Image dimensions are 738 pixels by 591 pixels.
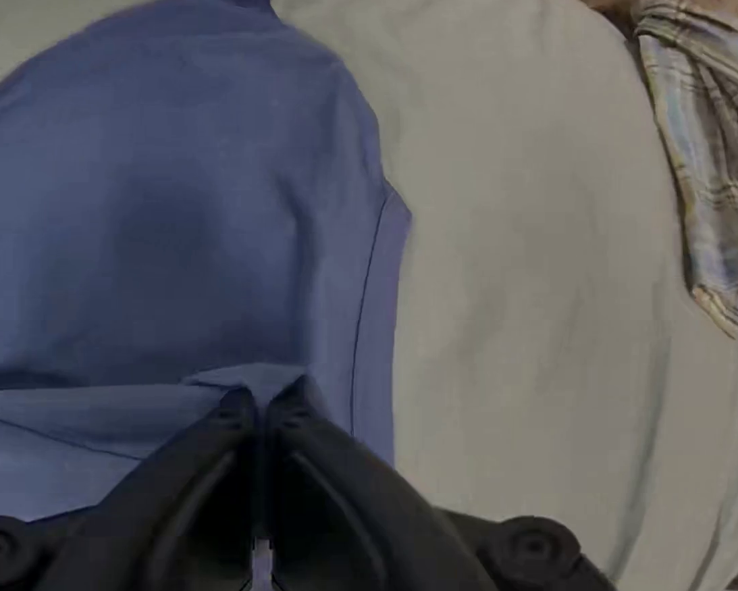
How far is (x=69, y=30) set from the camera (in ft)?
0.72

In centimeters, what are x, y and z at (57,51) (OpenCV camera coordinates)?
(-22.6, -18.2, 17.8)

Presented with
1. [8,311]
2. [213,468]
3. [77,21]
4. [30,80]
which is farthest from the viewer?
[77,21]

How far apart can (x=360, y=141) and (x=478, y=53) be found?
0.521 feet

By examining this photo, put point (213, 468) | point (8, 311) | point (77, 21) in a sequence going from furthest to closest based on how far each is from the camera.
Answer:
point (77, 21), point (8, 311), point (213, 468)

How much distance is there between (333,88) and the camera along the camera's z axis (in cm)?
19.8

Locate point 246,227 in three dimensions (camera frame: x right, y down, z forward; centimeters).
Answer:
(-5.7, -3.1, 17.1)

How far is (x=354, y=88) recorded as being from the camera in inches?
7.93

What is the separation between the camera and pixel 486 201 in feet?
0.69

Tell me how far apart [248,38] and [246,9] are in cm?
3.8

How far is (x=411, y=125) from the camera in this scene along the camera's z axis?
220 millimetres

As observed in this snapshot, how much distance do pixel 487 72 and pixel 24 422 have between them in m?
0.37

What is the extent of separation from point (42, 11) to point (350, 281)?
463 millimetres

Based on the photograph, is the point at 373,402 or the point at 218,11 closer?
the point at 373,402

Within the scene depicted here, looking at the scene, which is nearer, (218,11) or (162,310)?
(162,310)

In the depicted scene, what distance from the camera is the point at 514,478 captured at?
0.16 metres

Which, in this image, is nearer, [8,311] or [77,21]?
[8,311]

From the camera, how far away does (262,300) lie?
0.534ft

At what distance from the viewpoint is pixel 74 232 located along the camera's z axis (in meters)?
0.16

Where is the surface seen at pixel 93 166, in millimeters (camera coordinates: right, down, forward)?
(-154, -71, 169)

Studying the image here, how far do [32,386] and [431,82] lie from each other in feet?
0.99

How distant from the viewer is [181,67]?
0.19 m

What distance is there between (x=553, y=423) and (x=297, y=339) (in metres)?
0.13
